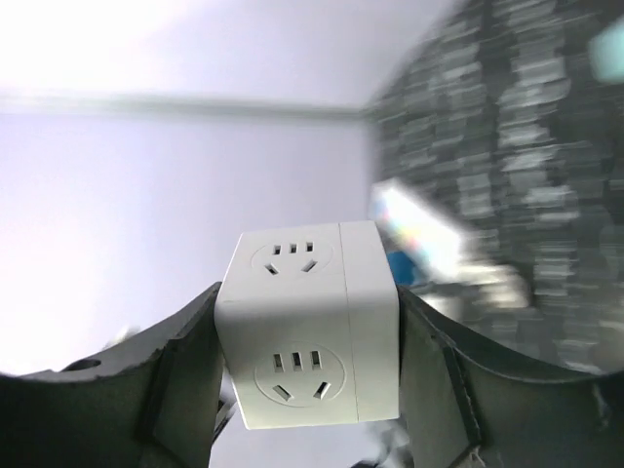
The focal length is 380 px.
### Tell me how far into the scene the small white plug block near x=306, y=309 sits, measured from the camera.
Around 110 mm

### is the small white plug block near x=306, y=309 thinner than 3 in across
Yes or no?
Yes

